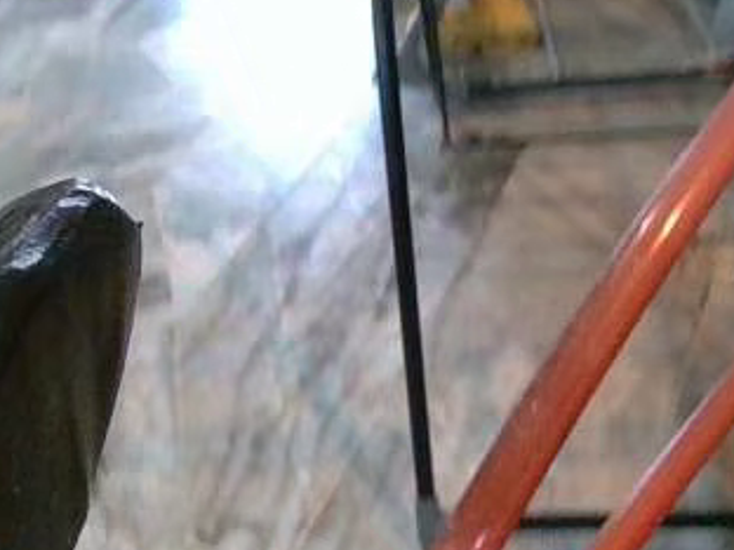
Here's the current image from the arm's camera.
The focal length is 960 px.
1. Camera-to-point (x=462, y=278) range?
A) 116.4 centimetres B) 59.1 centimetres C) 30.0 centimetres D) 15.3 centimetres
A) 116.4 centimetres
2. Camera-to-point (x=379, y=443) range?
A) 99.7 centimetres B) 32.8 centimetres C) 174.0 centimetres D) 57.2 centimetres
A) 99.7 centimetres
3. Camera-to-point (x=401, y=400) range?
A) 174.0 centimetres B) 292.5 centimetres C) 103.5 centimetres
C) 103.5 centimetres
